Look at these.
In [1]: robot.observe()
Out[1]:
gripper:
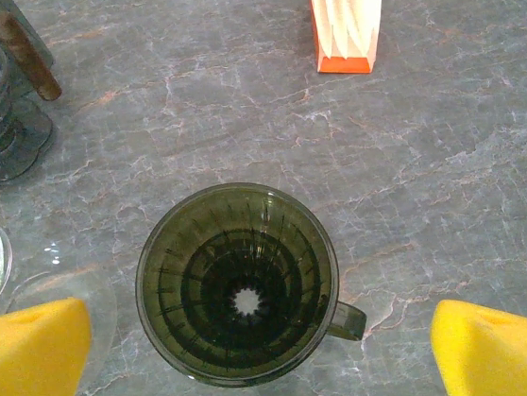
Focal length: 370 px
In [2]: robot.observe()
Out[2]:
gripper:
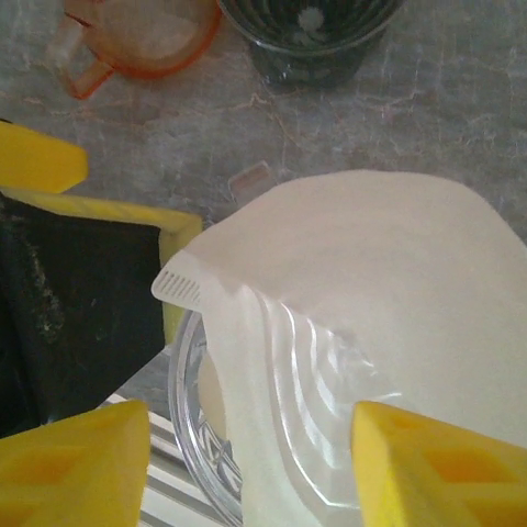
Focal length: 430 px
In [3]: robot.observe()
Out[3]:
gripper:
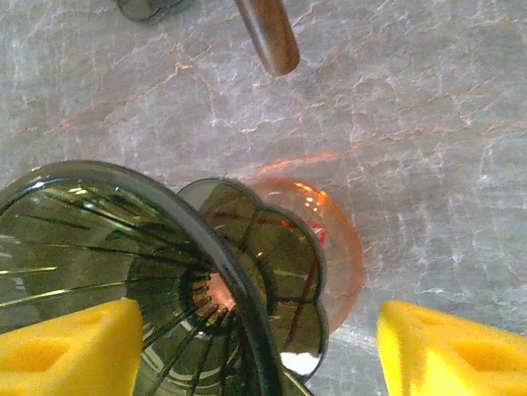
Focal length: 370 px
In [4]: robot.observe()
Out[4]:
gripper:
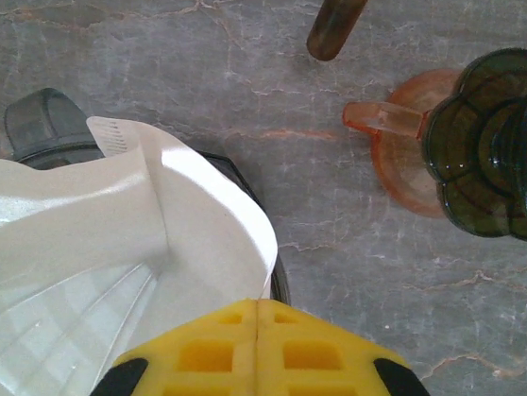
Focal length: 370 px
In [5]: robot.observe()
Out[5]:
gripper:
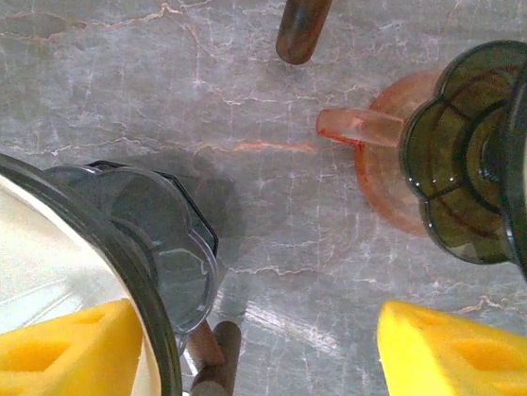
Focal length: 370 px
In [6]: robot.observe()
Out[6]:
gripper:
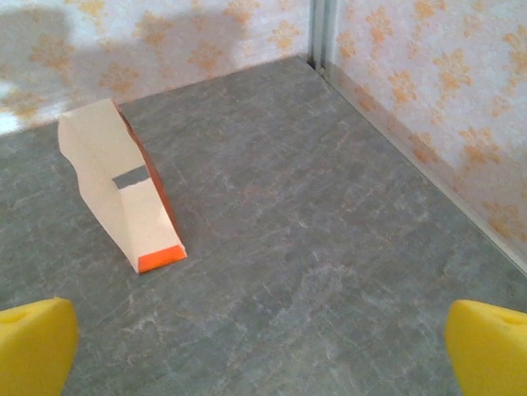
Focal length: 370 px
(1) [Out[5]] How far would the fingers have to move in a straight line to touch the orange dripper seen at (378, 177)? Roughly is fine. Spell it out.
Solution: one hundred sixty-three millimetres
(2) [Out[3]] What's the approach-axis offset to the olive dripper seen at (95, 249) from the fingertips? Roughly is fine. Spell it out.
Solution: thirty-eight millimetres
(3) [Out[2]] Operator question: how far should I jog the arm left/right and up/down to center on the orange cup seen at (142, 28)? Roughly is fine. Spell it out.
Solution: seventy-seven millimetres left, eighty-eight millimetres up
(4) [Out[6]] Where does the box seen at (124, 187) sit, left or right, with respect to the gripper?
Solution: left
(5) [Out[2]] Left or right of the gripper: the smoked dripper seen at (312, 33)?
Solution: right
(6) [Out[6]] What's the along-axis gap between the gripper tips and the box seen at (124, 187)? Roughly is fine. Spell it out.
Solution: three hundred four millimetres
